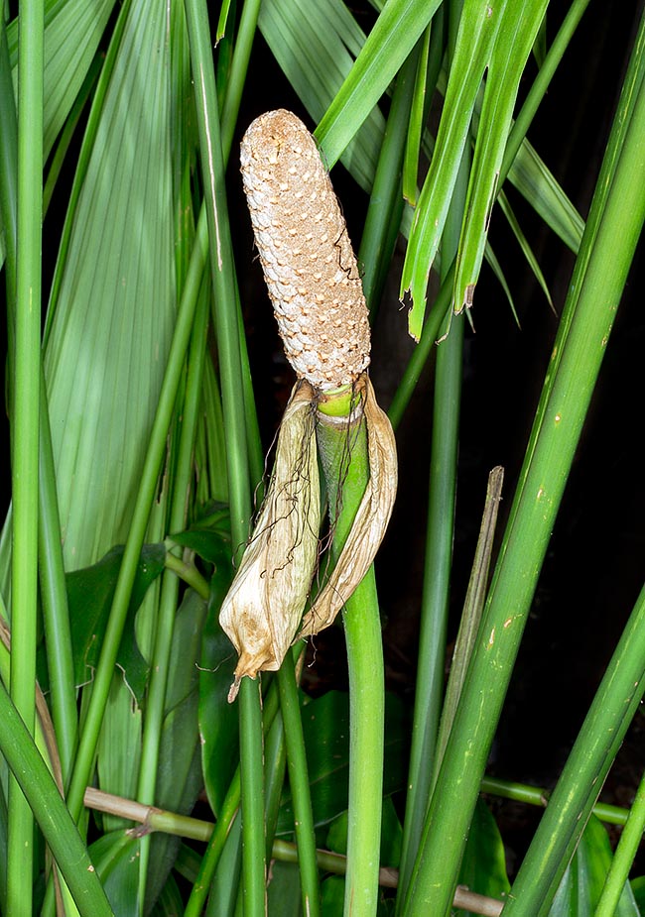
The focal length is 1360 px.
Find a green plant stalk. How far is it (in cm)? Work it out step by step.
Location: (434, 563)
Edges: (398, 902), (463, 159)
Span in pixels = sqrt((463 - 398)**2 + (902 - 159)**2) = 746 px
Actual span ~ 40.4 cm
Depth = focal length * actual span / span in pixels = 1360 * 40.4 / 746 = 73.7 cm
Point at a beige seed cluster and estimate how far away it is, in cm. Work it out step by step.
Location: (306, 252)
Edges: (268, 113), (339, 387)
Span in pixels = sqrt((339 - 268)**2 + (387 - 113)**2) = 283 px
Actual span ~ 11.3 cm
Depth = focal length * actual span / span in pixels = 1360 * 11.3 / 283 = 54.3 cm
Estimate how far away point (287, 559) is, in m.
0.629
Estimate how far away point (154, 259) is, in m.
0.884
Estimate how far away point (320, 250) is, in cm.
54.5
